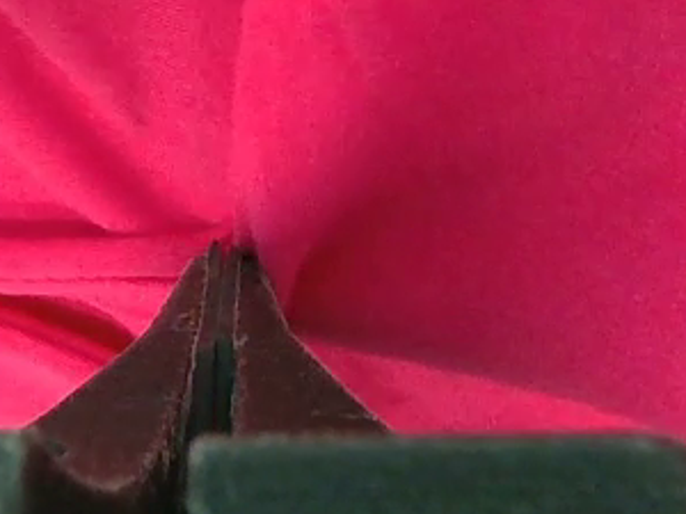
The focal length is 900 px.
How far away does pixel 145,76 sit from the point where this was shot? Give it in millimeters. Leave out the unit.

130

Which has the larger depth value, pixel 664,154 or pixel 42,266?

pixel 42,266

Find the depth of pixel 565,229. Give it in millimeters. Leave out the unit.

121

